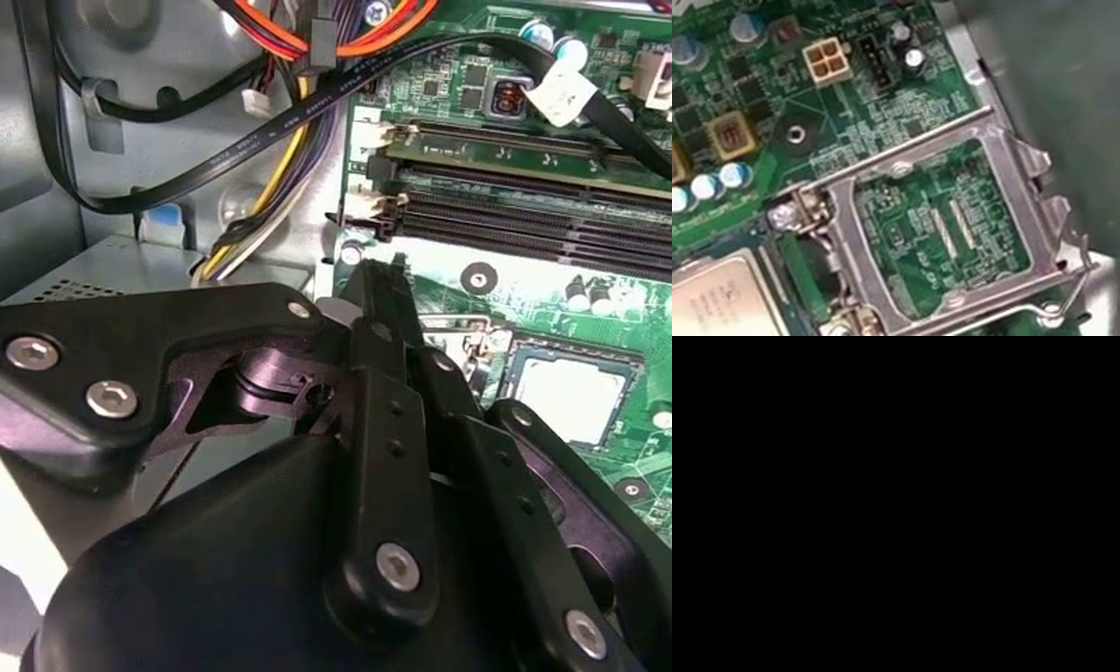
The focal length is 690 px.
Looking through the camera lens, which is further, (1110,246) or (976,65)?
(976,65)

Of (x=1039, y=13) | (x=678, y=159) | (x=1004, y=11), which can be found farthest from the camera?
(x=678, y=159)

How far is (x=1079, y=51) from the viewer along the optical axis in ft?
0.424

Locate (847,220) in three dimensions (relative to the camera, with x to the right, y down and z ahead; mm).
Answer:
(-12, 14, 192)

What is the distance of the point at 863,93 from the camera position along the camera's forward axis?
0.200 metres

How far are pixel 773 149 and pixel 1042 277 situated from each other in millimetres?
81

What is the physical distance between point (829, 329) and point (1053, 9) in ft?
0.360

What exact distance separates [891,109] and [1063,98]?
6.3 cm

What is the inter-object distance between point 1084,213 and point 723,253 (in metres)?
0.095

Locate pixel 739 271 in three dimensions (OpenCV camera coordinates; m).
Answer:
(-0.039, 0.026, 0.191)

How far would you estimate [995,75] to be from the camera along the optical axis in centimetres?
20.2

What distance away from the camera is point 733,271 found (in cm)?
19.1

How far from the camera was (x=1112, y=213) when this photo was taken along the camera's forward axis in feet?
0.505

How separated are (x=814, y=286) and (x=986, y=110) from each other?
0.068 meters

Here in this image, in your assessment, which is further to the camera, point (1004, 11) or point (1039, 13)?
point (1004, 11)

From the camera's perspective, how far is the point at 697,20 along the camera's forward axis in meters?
0.199

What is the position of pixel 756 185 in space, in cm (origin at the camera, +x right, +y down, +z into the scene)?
(-3.7, 0.4, 19.8)

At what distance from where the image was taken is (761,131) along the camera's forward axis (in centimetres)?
19.9

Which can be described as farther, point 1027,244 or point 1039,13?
point 1027,244

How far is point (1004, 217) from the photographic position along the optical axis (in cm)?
20.2

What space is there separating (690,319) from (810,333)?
0.030 m

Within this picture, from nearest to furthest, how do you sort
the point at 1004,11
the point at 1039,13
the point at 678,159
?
1. the point at 1039,13
2. the point at 1004,11
3. the point at 678,159

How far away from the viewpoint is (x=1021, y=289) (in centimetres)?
17.5
